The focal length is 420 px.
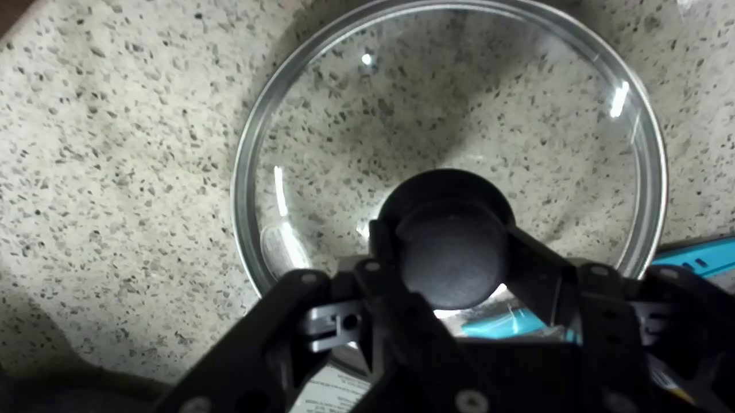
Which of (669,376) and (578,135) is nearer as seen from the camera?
(669,376)

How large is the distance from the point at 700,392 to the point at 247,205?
18.3 cm

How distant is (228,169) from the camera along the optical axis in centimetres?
20.4

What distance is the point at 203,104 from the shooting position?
0.620ft

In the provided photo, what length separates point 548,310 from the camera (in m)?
0.126

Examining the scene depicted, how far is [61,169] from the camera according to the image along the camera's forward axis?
0.197m

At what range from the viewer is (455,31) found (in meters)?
0.185

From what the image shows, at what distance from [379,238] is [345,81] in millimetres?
81

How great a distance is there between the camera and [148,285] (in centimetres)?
22.9

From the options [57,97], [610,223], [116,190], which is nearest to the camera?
[57,97]

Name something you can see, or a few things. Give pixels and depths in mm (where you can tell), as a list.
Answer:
- clear glass lid [356,121]
- speckled counter [115,172]: 200 mm

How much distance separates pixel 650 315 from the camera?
112 millimetres

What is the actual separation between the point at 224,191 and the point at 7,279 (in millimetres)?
126

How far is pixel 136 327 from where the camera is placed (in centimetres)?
24.0

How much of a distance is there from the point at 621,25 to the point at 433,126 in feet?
0.310

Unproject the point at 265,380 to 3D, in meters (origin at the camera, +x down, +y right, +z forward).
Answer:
(0.034, -0.021, 0.084)

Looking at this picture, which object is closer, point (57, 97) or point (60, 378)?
point (57, 97)

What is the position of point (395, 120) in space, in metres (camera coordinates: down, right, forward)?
(-0.042, 0.012, 0.201)
